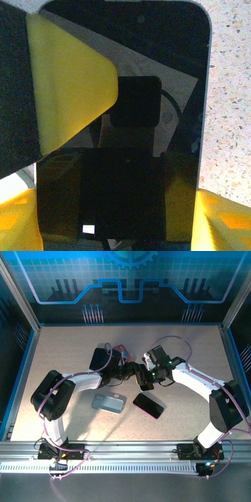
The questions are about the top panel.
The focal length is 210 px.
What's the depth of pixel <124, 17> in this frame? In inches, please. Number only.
3.1
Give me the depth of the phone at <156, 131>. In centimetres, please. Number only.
8.5
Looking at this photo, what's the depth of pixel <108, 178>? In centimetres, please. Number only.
8.6
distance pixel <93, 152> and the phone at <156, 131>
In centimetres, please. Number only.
2.8
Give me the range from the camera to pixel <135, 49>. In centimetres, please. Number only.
8.1
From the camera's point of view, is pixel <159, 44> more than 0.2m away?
no
